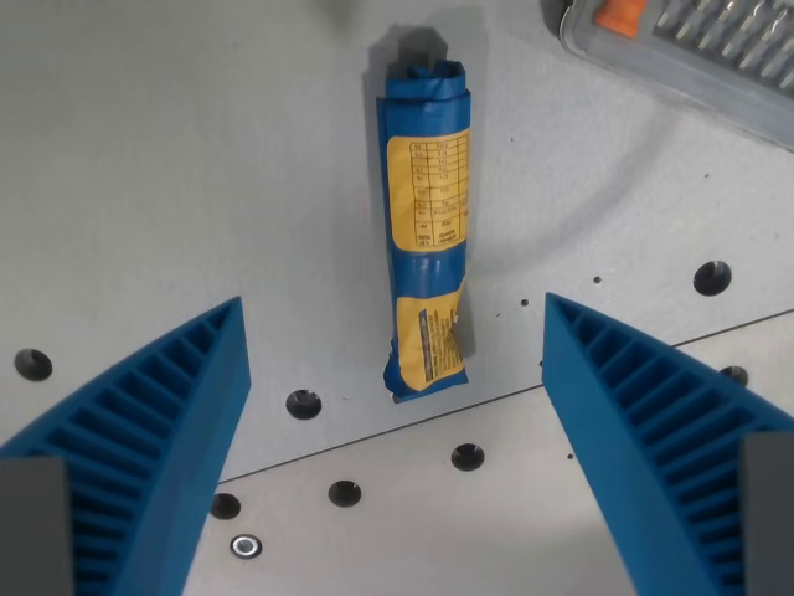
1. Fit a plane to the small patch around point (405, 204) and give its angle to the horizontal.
30 deg
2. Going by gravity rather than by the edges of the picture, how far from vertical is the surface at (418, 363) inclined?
80 deg
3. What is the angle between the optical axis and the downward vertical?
25 deg
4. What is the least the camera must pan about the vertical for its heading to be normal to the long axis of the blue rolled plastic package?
88 deg
